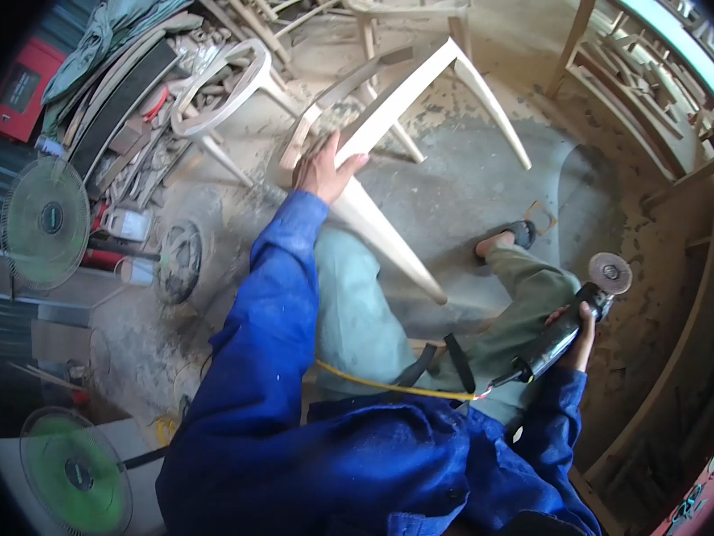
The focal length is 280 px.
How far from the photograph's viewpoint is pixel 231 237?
47.20 inches

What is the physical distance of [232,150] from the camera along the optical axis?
1.352 meters

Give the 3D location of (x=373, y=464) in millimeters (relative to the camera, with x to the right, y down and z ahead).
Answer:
(10, 153, 174)

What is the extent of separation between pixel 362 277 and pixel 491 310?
1.952 ft

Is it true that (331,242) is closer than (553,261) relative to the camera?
Yes

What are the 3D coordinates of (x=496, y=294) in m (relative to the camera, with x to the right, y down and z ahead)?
(0.490, 0.089, 0.875)

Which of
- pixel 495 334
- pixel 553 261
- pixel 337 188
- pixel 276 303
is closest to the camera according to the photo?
pixel 276 303

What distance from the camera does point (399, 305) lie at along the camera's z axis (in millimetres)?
978

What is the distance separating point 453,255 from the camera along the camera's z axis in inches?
37.03

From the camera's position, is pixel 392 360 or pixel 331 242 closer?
pixel 392 360

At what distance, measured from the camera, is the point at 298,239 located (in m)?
0.359

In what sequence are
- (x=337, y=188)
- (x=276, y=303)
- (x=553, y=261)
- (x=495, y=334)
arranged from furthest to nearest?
(x=553, y=261)
(x=495, y=334)
(x=337, y=188)
(x=276, y=303)

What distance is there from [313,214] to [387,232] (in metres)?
0.195

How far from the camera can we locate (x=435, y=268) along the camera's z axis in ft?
3.125

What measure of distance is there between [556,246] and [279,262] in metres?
0.968

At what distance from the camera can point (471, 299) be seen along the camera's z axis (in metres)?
0.896

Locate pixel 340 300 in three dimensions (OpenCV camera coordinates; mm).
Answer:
(-29, 56, 472)

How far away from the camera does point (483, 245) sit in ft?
2.738

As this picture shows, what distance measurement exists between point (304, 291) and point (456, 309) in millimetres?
683

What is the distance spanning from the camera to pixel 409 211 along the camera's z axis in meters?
0.997

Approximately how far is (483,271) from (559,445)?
2.249 feet

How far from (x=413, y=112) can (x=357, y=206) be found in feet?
2.806
